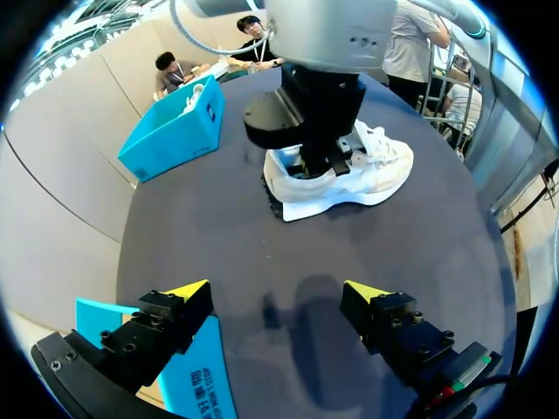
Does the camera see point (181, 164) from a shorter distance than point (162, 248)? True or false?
False
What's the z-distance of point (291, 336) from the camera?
9 inches
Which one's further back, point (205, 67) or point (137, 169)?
Point (205, 67)
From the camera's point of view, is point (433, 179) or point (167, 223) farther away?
Point (167, 223)
